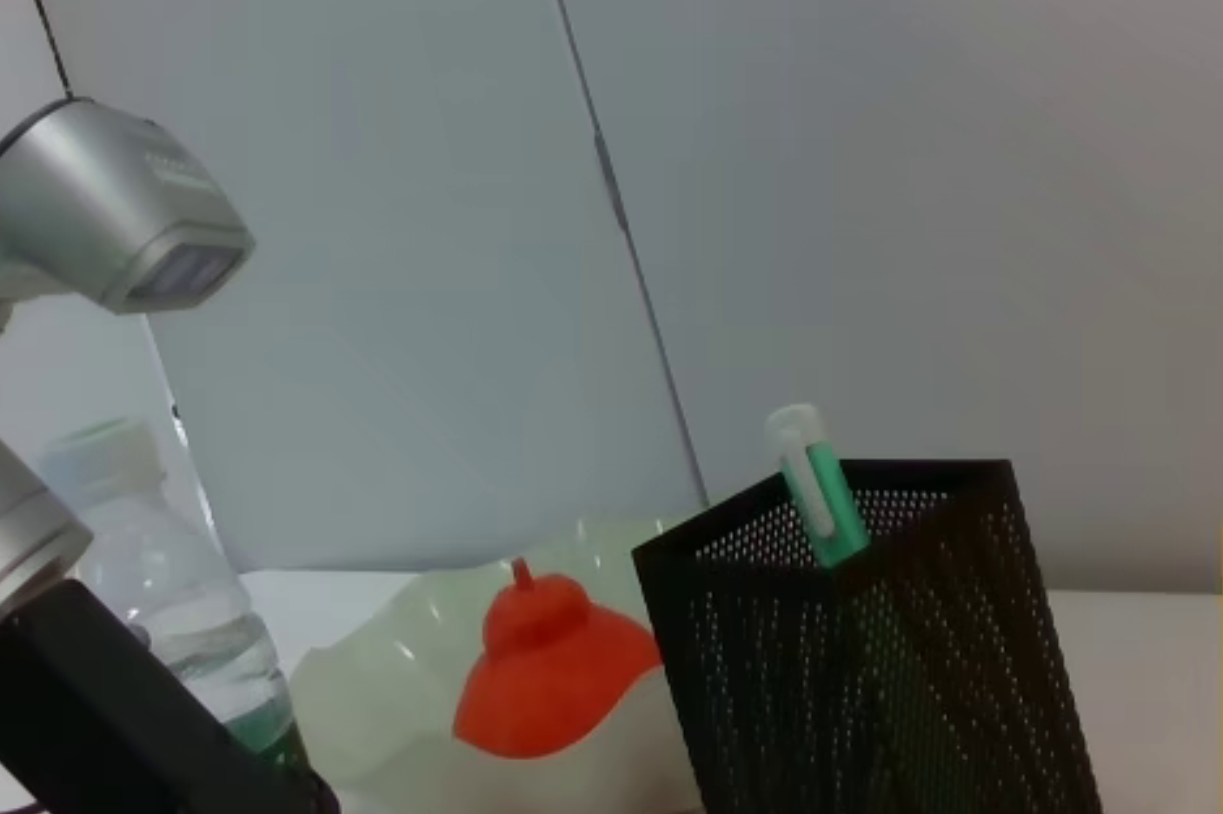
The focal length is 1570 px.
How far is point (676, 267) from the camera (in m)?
0.716
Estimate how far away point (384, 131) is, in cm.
82.2
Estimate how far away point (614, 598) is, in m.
0.626
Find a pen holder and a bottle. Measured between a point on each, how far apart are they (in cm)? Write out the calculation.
Pen holder: pixel (882, 734), depth ~ 36.0 cm
Bottle: pixel (165, 577), depth ~ 43.2 cm
Difference in the image plane ~ 18.0 cm
Depth difference = 43.2 - 36.0 = 7.2 cm
Total distance = sqrt(difference in the image plane**2 + depth difference**2) = sqrt(18.0**2 + 7.2**2) = 19.4 cm
